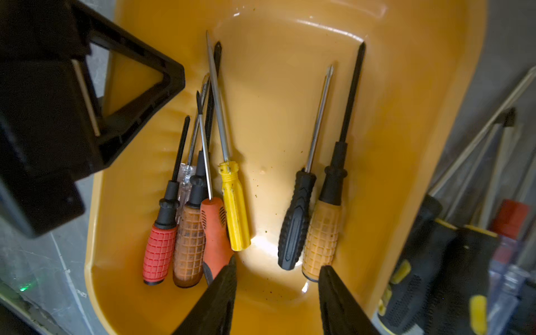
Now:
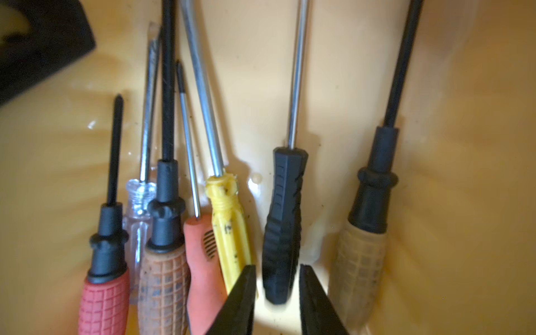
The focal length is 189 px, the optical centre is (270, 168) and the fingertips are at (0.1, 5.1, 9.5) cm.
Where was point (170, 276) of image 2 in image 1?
[196, 225]
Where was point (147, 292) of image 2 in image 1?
[182, 233]
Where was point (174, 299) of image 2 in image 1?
[196, 243]
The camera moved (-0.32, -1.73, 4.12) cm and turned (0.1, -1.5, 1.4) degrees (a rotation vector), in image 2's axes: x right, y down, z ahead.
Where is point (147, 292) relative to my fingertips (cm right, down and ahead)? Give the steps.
Match in image 1: (182, 233)
Lens distortion: small
With the camera's turn undone = (182, 233) rotated by (-0.1, 1.5, -1.4) degrees = (189, 235)
Parallax in y = 235 − 292 = -57 px
Pixels from centre = 235 − 168 = 67 px
Depth = (focal length × move down − pixels from centre × move ahead) ÷ parallax = (189 × (-1.73) − 67 × 4.12) ÷ (-57) = (-326.97 − 276.04) ÷ (-57) = -603.01 ÷ (-57) = 10.6 cm
Right of the camera ≈ -7.0 cm
Down from the camera ≈ 6.6 cm
From the fingertips = (right, down, depth) − fingertips = (-7.0, 6.6, 10.6) − (0.1, 5.1, 9.5) = (-7.1, 1.5, 1.1) cm
Is that point where the fingertips would close? no
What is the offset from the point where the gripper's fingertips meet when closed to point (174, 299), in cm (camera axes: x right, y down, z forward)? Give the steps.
Match in image 1: (196, 243)
Lens distortion: small
With the camera's turn undone = (196, 243) rotated by (-0.1, 1.5, -1.4) degrees = (203, 244)
Parallax in y = 244 − 299 = -55 px
Pixels from centre = 244 − 168 = 76 px
Depth = (focal length × move down − pixels from centre × move ahead) ÷ parallax = (189 × (-1.73) − 76 × 4.12) ÷ (-55) = (-326.97 − 313.12) ÷ (-55) = -640.09 ÷ (-55) = 11.6 cm
Right of the camera ≈ -6.0 cm
Down from the camera ≈ 7.6 cm
From the fingertips = (right, down, depth) − fingertips = (-6.0, 7.6, 11.6) − (0.1, 5.1, 9.5) = (-6.1, 2.5, 2.1) cm
Is that point where the fingertips would close? no
